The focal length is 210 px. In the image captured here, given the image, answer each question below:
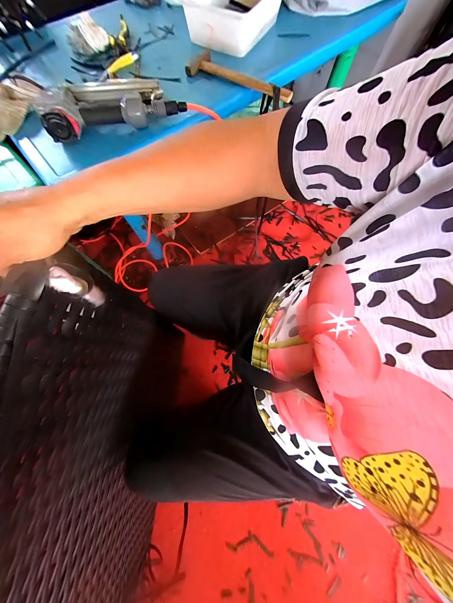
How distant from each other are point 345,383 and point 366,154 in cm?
18.7

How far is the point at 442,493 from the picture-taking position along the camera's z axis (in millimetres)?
129

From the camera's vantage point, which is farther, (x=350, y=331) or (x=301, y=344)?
(x=301, y=344)

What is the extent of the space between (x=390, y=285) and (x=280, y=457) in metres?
0.285

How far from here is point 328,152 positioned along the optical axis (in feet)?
0.544

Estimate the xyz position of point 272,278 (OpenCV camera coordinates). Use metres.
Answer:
(0.088, -0.044, 0.396)

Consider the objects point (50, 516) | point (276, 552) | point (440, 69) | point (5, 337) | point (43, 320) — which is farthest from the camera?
point (276, 552)

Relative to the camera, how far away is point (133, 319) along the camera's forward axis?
0.343 meters

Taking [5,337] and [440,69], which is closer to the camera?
[440,69]

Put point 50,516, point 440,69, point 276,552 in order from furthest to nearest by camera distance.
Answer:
1. point 276,552
2. point 50,516
3. point 440,69

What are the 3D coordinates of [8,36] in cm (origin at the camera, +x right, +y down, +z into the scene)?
(-55.7, -67.8, 52.8)

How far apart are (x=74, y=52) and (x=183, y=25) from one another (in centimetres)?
30.1

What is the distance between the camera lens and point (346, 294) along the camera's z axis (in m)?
0.192

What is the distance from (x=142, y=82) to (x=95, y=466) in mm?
757

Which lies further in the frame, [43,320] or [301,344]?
[301,344]

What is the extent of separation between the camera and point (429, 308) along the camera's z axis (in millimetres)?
142

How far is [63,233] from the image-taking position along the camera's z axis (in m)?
0.180

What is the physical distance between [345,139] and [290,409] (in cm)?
28.5

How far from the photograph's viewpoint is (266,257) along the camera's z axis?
36.38 inches

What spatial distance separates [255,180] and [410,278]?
0.166 m

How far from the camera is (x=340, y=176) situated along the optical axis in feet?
0.568

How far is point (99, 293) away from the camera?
0.219 metres

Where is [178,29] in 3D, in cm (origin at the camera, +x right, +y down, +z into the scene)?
(-13.3, -75.2, 56.9)
